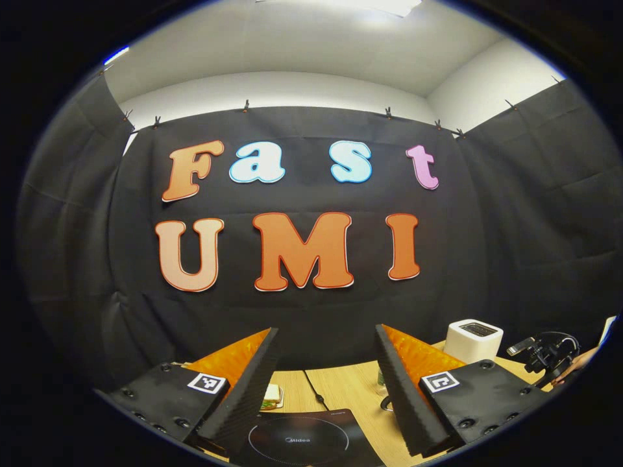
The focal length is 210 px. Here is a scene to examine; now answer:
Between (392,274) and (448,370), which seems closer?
(448,370)

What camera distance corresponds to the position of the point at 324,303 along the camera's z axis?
2.593ft

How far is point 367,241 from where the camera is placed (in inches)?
33.50

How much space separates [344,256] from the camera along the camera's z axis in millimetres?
820

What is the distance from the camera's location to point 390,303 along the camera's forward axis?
0.809 m

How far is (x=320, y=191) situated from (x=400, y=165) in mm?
506

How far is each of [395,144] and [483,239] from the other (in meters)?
0.845

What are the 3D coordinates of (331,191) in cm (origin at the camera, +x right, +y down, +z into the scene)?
(9.1, -21.4, 91.4)

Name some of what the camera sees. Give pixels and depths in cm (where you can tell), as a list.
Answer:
- induction cooktop [299, 441]
- toaster [474, 341]: 43.6 cm

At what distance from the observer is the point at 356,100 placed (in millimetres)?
2098

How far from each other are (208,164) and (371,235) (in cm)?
90.8

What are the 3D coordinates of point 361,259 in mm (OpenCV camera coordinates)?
(206, 120, 830)

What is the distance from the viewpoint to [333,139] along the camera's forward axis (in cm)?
104.3

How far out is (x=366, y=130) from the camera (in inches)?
43.46

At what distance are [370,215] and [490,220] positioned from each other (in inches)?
32.59

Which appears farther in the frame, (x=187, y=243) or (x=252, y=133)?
(x=252, y=133)

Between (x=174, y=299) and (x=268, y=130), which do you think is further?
(x=268, y=130)

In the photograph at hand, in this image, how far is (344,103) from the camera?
2068 mm
